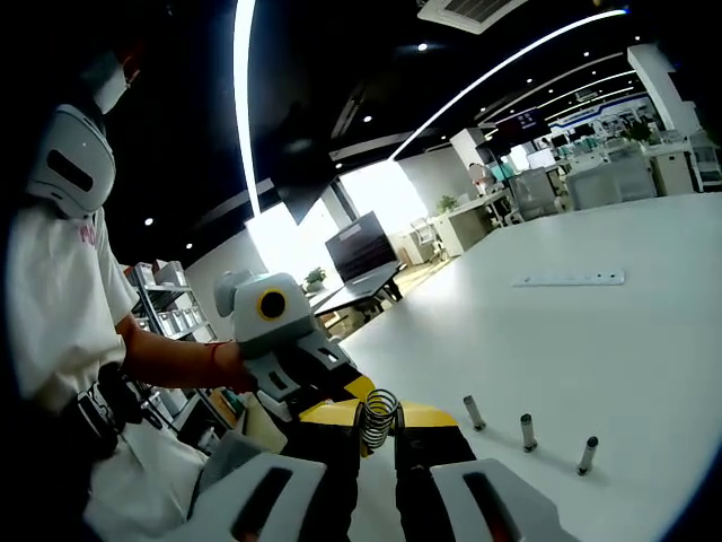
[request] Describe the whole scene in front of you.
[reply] Your gripper is holding a metal spring beside a white table, where three small metal pins stand in a row and a flat white strip lies further back. A person in a white top is on the left, with a second gripper-like device at their hand. Behind them are shelves, a large dark screen, bright windows and rows of office desks.
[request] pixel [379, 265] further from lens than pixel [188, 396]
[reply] No
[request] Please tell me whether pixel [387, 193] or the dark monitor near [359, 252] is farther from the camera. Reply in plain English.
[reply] That would be pixel [387, 193].
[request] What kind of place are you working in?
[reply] You are in a large open-plan office with desks, chairs and a dark ceiling with strip lights.
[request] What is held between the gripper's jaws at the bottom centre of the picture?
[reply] It is a coiled metal spring.
